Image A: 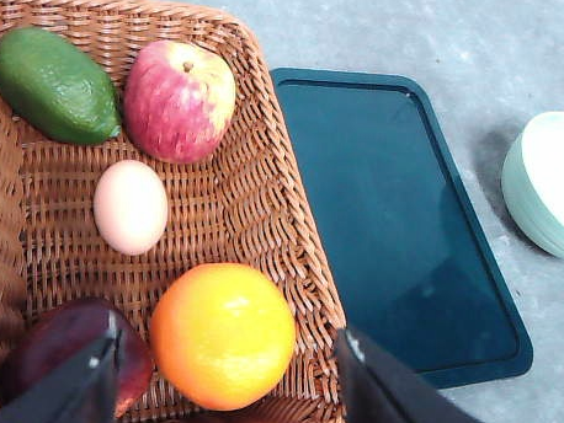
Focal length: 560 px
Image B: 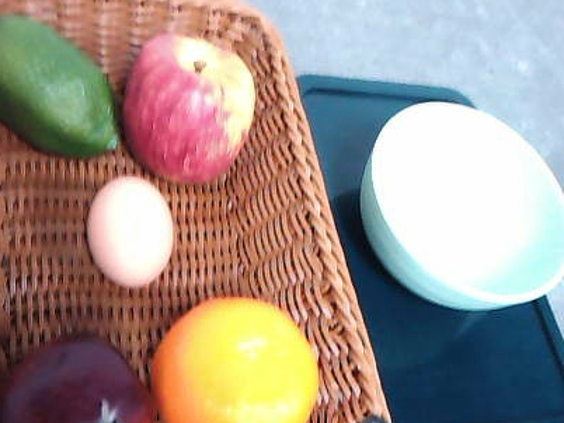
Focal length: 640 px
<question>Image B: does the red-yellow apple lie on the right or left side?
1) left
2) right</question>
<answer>1</answer>
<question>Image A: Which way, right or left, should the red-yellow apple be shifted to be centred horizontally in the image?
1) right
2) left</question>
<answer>1</answer>
